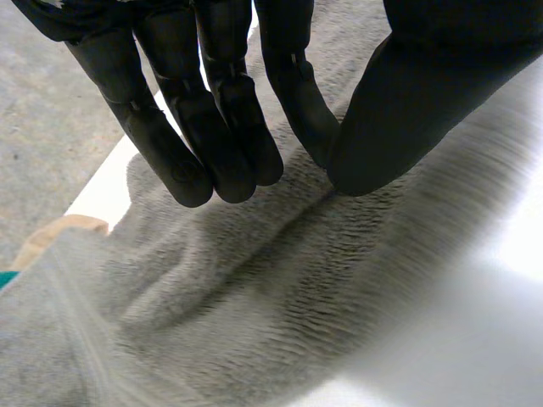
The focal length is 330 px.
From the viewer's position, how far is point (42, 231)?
410mm

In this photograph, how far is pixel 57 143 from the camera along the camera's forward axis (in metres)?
0.516

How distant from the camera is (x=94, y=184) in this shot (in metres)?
0.517

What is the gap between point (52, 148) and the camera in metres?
0.513

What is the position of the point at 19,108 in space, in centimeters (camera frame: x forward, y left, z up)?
(48.0, 36.7, 14.3)

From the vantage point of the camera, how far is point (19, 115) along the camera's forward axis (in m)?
0.482

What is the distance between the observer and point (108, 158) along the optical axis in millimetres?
555

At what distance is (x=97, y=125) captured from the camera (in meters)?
0.549

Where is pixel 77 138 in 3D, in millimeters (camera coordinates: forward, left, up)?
(532, 313, 109)

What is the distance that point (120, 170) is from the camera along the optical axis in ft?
1.544

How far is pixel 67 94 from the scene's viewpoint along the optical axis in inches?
20.24
